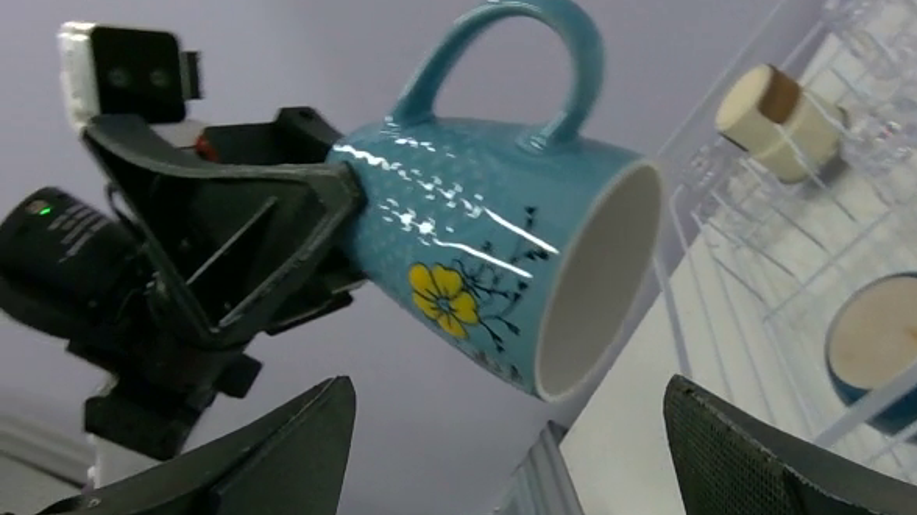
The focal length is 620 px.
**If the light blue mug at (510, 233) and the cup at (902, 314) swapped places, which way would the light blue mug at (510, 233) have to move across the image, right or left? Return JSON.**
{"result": "right"}

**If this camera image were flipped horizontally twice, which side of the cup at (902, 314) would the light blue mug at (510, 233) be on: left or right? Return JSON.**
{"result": "left"}

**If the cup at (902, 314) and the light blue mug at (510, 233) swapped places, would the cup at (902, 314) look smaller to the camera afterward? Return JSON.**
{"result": "no"}

